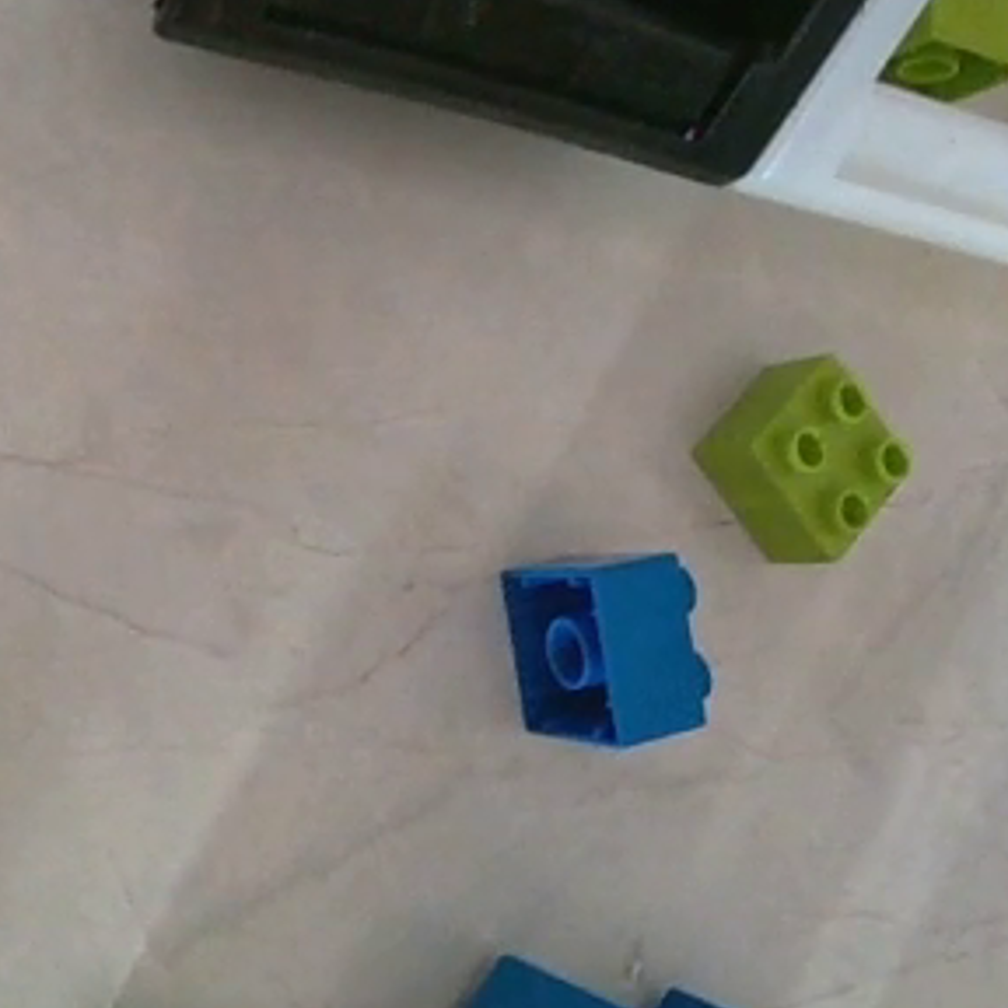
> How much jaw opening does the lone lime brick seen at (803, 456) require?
Best guess: 1.4 inches.
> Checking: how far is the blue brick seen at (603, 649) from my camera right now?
The blue brick seen at (603, 649) sits about 9.4 inches away.
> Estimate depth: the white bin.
About 11.2 inches from the camera.
